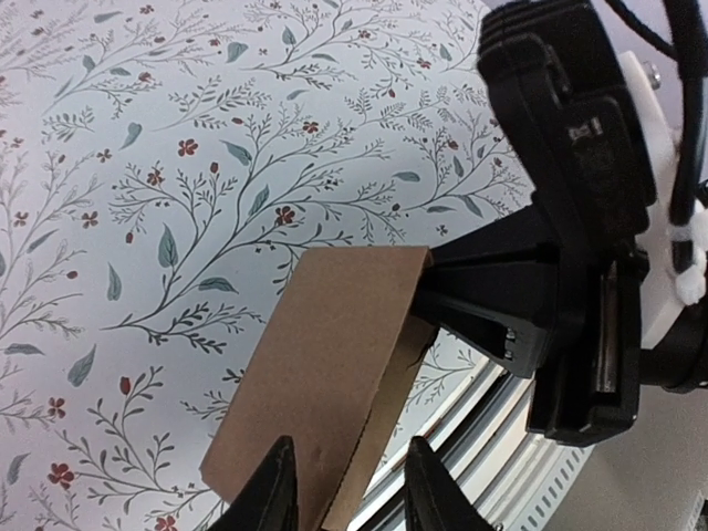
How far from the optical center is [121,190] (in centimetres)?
24.0

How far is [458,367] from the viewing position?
0.915 ft

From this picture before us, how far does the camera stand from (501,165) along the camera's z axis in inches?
14.51

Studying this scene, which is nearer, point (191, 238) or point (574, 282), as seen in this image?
point (574, 282)

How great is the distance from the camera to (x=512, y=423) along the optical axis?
0.28m

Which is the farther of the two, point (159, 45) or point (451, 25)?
point (451, 25)

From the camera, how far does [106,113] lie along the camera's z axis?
0.25m

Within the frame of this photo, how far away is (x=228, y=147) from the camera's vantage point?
0.28m

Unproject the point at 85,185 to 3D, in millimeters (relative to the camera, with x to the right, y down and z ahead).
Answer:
(-199, -56, 231)

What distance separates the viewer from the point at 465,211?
330 millimetres

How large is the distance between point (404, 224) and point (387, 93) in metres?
0.14

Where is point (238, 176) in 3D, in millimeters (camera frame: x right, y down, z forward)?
(-85, -63, 273)

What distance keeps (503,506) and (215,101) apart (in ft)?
1.37

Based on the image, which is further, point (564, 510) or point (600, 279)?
point (564, 510)

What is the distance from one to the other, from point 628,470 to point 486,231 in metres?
0.40

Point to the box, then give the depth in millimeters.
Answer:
(321,354), 120 millimeters

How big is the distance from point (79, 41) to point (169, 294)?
285mm

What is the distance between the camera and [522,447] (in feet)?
0.89
